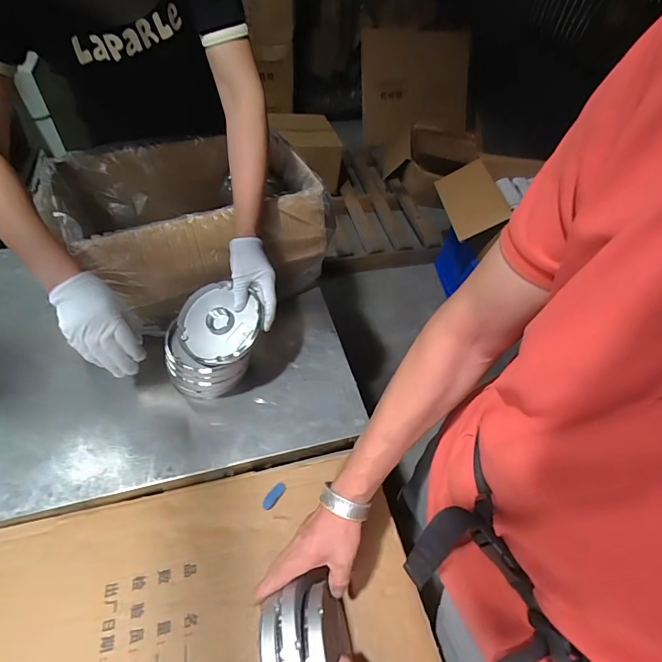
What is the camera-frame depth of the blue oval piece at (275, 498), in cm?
61.4
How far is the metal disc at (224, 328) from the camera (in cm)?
64.2
